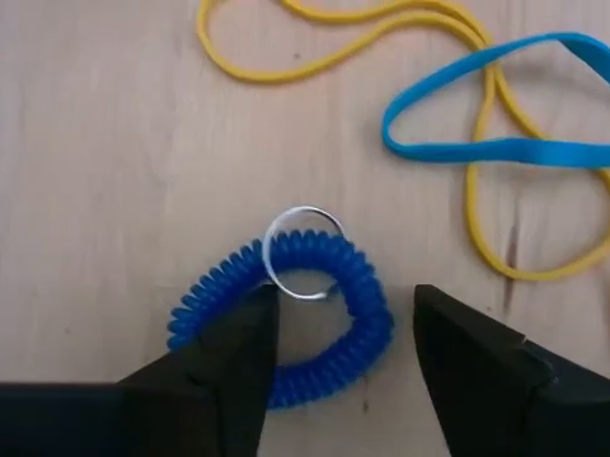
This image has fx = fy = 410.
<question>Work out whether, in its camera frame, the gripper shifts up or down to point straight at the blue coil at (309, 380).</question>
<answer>down</answer>
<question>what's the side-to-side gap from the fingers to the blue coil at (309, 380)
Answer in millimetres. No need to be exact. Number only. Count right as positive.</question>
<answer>-9</answer>
